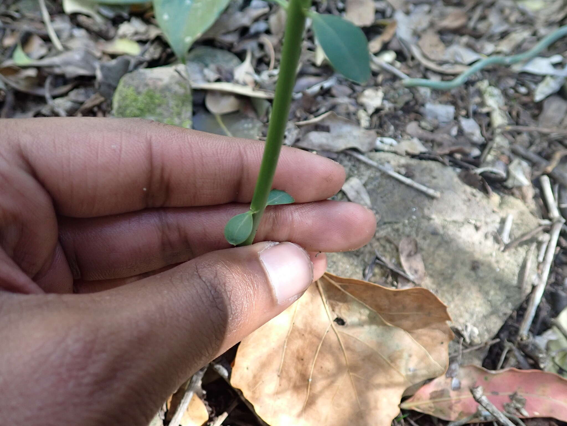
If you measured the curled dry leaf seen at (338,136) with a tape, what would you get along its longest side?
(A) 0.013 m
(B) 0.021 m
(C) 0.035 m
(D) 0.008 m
(C)
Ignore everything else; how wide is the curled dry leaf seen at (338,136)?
0.016 m
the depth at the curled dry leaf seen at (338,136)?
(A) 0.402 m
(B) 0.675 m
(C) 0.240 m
(C)
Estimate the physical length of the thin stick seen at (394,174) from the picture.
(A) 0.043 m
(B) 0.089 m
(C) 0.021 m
(A)
